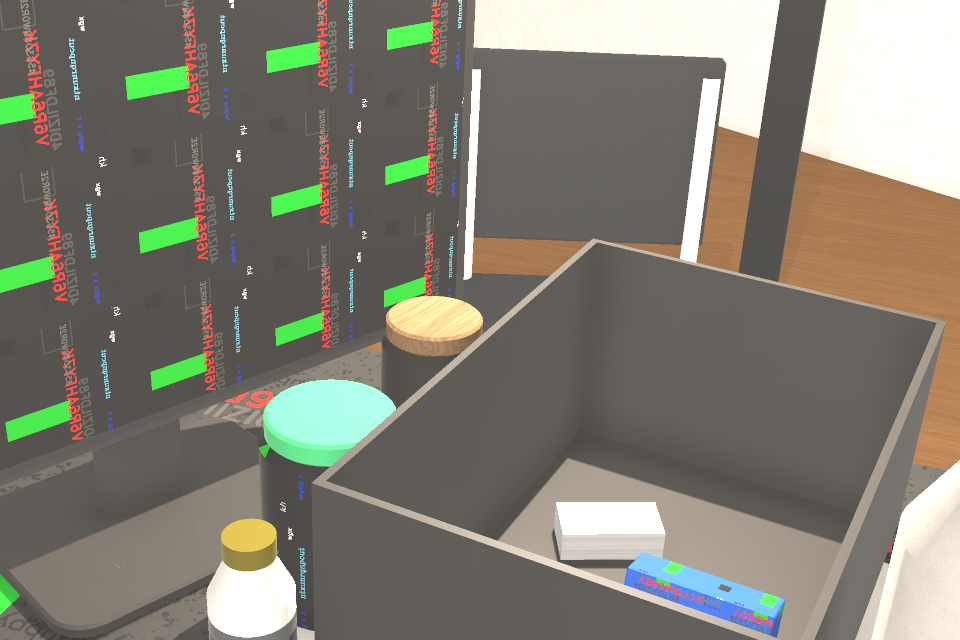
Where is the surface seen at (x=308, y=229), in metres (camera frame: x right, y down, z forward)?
(-0.122, -0.064, 0.894)

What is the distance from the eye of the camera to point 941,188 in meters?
3.927

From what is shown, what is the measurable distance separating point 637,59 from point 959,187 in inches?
89.19

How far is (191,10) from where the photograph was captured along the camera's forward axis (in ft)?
2.514

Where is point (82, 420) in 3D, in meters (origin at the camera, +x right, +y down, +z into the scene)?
(-0.258, 0.065, 0.819)

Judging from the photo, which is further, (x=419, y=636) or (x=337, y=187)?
(x=337, y=187)

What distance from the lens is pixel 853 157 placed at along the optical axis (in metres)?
4.109

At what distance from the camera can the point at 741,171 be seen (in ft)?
13.234

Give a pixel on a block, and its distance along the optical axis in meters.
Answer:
(608, 530), 0.872 meters

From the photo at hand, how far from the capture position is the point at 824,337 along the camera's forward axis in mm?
898

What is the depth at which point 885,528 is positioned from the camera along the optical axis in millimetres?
818

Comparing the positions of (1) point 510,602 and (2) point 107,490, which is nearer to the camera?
(1) point 510,602

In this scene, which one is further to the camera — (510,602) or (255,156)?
(255,156)

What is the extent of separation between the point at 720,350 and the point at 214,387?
0.371 m

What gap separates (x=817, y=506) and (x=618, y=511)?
165mm

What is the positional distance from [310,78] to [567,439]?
35.4 cm

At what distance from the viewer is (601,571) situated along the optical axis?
86.6cm

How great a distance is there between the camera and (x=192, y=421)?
1020 millimetres
